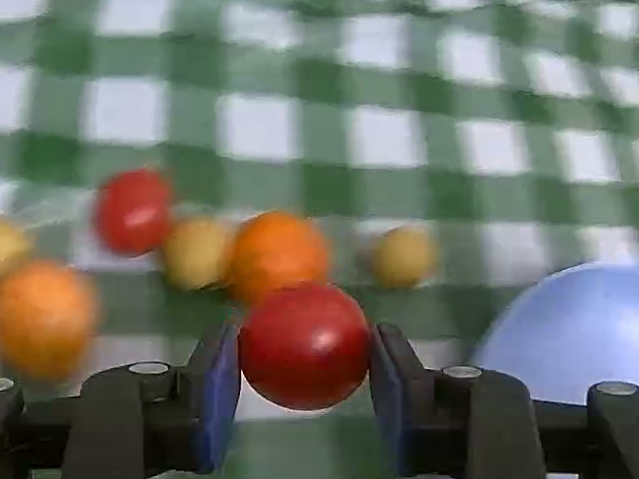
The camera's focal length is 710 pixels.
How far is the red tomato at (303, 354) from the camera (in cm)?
14.8
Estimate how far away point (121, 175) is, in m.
0.268
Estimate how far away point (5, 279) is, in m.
0.221
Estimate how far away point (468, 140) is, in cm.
36.0
